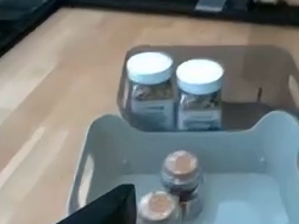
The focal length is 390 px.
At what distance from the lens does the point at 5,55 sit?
0.657 m

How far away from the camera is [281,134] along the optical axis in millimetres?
367

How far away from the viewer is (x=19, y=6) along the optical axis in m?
3.177

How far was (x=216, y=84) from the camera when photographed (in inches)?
14.25

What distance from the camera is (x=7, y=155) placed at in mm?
460

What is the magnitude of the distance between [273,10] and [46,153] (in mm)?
515

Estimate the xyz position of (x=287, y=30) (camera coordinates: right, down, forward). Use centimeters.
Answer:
(25.6, -15.1, 69.8)

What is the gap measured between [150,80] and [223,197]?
13.9cm

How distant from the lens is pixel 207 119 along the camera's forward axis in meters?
0.380

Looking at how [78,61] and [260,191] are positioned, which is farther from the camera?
[78,61]

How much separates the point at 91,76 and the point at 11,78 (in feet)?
0.385

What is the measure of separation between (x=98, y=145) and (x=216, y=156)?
0.123 meters

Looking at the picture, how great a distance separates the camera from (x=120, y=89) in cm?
40.1

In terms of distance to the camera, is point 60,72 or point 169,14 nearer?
point 60,72

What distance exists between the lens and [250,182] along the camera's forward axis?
0.398 meters

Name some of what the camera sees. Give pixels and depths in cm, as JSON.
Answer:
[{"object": "dark grey tray", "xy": [278, 67], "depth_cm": 47.6}]

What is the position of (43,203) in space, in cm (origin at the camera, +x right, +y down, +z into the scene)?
(-10.6, 9.2, 39.7)

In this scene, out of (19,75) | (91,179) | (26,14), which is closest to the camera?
(91,179)
